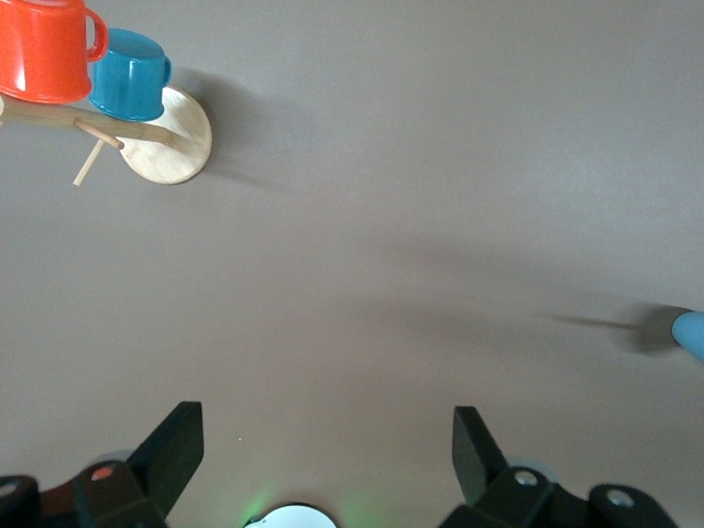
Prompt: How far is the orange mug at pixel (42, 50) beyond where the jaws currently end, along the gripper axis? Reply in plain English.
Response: Along the gripper's pointing direction, the orange mug at pixel (42, 50) lies ahead of the fingertips by 159 millimetres.

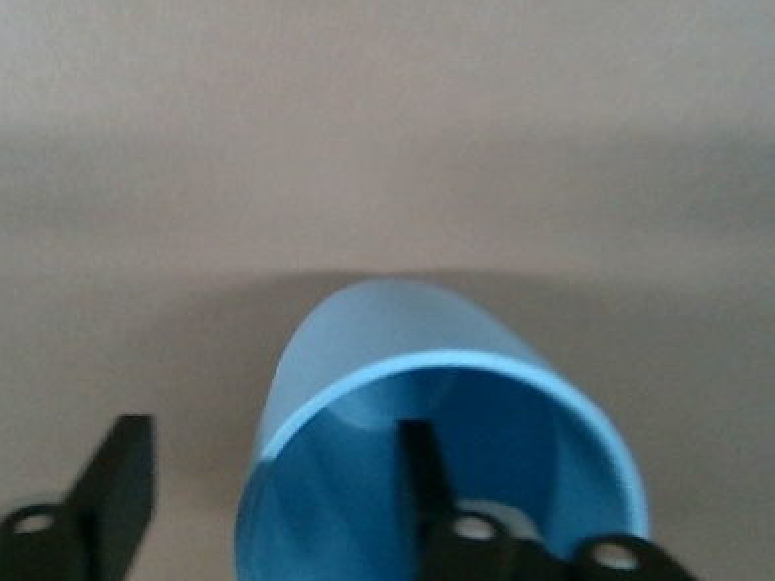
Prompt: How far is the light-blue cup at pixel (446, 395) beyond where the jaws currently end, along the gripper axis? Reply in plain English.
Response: Along the gripper's pointing direction, the light-blue cup at pixel (446, 395) lies ahead of the fingertips by 71 millimetres.

